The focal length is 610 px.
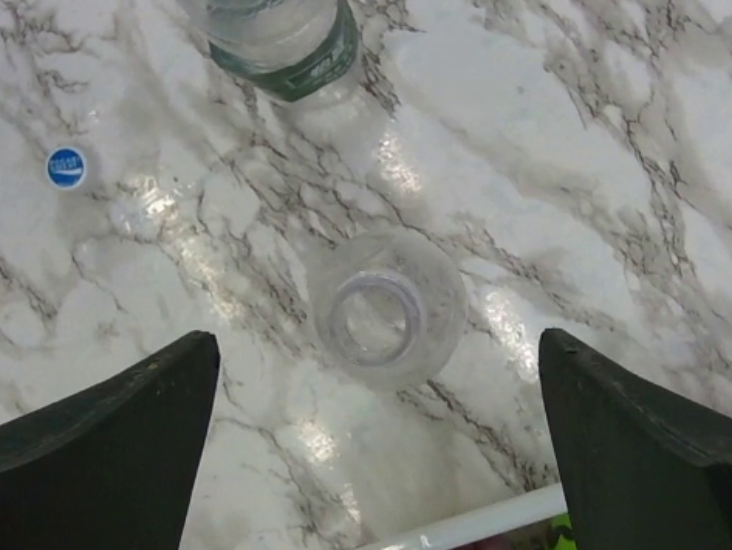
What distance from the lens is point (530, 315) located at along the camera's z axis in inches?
14.89

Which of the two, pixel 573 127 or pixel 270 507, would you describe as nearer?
pixel 573 127

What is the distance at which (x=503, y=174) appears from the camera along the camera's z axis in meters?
0.38

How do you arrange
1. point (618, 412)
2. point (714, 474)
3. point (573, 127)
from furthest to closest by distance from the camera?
point (573, 127)
point (618, 412)
point (714, 474)

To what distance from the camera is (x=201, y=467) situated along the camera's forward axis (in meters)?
0.41

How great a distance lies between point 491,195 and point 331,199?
102mm

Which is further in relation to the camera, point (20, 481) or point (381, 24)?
point (381, 24)

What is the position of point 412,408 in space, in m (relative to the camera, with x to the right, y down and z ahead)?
(0.030, 0.085, 0.388)

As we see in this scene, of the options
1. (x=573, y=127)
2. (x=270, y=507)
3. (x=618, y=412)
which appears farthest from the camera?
(x=270, y=507)

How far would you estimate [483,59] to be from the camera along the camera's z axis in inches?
14.89

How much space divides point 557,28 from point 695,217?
146mm

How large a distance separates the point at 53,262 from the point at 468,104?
0.29 m

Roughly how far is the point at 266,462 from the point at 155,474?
0.986 feet

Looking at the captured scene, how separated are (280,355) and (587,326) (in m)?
0.20

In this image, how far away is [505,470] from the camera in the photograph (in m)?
0.38

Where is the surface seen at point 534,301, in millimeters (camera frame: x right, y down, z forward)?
(106, 17, 378)

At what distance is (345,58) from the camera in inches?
12.72

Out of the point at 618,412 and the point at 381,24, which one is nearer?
the point at 618,412

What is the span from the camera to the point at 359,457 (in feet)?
1.29

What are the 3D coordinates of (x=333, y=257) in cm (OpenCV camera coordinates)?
(-2.0, -1.1, 39.2)

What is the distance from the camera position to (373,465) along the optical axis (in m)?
0.39

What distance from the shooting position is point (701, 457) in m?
0.07

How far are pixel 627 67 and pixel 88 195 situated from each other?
1.177 feet
